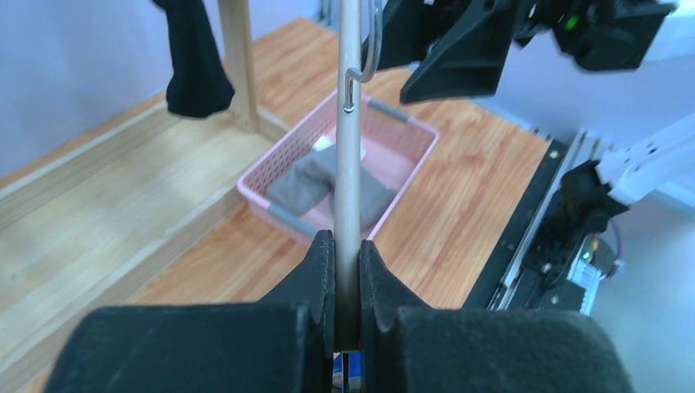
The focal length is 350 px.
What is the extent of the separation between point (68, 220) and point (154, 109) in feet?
0.740

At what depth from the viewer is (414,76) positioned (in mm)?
237

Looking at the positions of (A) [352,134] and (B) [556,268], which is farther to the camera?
(B) [556,268]

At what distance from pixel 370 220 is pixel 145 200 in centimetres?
36.0

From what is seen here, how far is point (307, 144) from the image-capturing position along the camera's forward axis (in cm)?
64.5

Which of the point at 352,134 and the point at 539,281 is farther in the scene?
the point at 539,281

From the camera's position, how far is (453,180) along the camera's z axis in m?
0.668

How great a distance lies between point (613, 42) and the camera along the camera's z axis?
0.298m

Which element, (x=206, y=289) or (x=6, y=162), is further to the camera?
(x=6, y=162)

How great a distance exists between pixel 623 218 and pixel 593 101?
25.7cm

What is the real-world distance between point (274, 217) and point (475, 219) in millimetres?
349

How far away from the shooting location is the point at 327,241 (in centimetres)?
12.5

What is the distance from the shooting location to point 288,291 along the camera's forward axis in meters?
0.089

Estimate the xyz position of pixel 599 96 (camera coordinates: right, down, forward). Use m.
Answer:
(0.513, -0.217, 0.730)

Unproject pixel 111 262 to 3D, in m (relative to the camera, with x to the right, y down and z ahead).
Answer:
(-0.345, 0.088, 0.497)

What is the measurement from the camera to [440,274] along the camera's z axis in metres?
0.552

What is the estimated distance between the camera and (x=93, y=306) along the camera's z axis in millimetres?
429

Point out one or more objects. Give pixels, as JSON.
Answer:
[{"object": "hanger bar", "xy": [350, 123]}]
